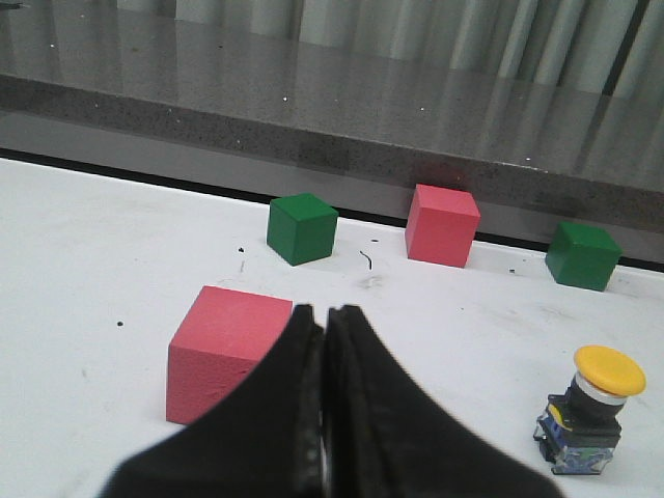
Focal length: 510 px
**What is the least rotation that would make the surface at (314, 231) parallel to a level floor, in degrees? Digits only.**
88

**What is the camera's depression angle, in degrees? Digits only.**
29

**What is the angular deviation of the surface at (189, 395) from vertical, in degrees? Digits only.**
1

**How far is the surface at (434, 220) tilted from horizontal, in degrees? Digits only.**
89

